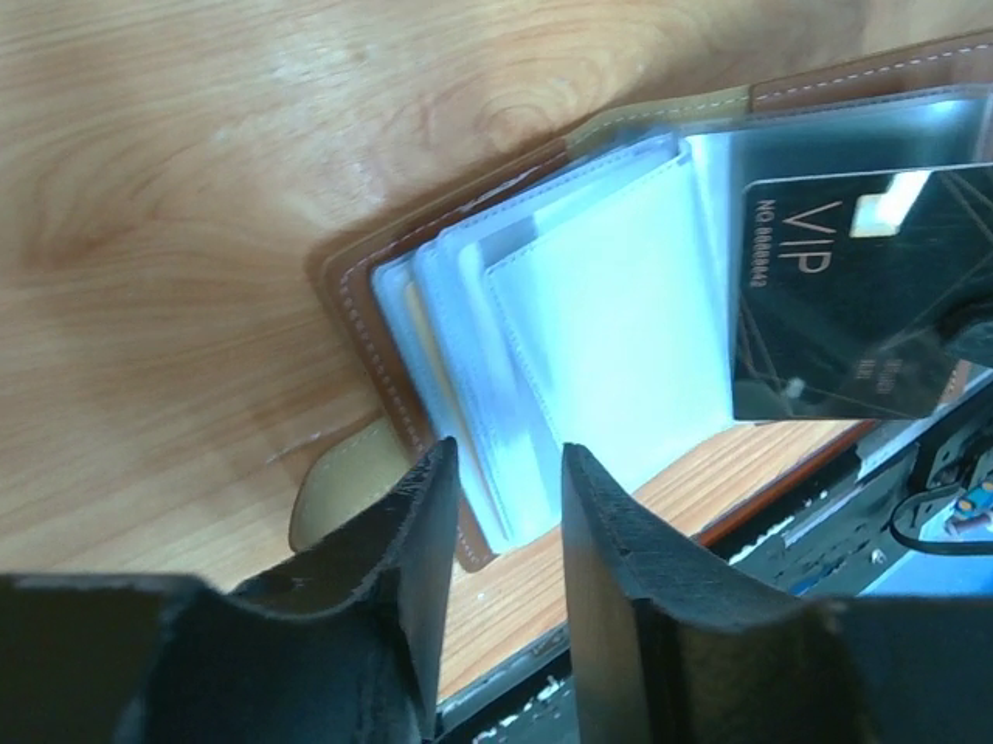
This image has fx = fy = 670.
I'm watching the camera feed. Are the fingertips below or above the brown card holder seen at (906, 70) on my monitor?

below

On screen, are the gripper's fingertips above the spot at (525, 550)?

yes

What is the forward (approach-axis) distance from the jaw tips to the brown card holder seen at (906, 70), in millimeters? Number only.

57

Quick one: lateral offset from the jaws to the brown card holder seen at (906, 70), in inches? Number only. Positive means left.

-3.3

